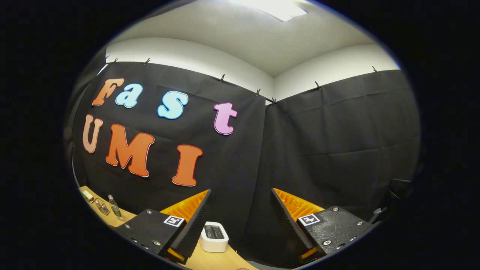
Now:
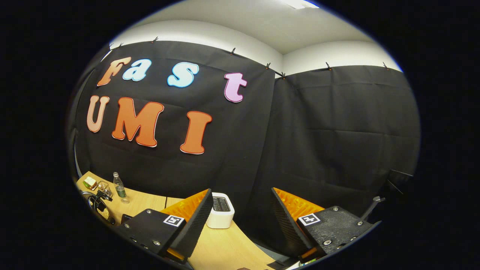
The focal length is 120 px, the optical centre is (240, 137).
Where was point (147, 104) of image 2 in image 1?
[138, 134]
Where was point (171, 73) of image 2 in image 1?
[161, 103]
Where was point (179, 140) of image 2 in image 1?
[171, 172]
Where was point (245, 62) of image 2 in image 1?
[235, 90]
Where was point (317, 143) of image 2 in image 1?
[312, 169]
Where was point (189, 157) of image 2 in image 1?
[181, 189]
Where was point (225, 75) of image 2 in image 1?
[215, 106]
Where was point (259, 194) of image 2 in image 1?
[256, 222]
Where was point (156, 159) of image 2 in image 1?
[148, 188]
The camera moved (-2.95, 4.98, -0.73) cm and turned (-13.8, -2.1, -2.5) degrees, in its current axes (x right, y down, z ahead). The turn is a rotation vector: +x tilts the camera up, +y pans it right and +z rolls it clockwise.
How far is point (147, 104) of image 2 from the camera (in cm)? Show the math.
Match in image 1: (138, 134)
Lens distortion: too large to triangulate
Estimated depth ≈ 51.5 cm
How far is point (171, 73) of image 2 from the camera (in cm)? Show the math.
Match in image 1: (161, 103)
Lens distortion: too large to triangulate
Estimated depth ≈ 56.4 cm
